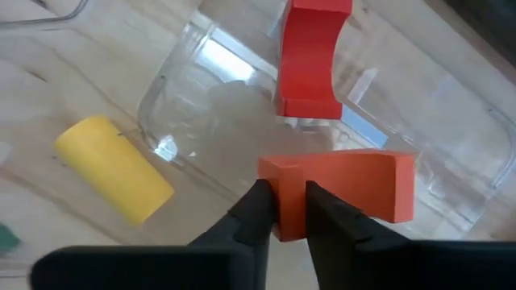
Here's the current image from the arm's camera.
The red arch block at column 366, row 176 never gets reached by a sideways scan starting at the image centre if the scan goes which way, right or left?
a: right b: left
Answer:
b
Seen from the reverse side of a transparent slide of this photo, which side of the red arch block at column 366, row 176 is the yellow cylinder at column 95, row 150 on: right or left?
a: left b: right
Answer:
b
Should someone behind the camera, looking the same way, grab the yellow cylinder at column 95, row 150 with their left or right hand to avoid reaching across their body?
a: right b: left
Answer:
b
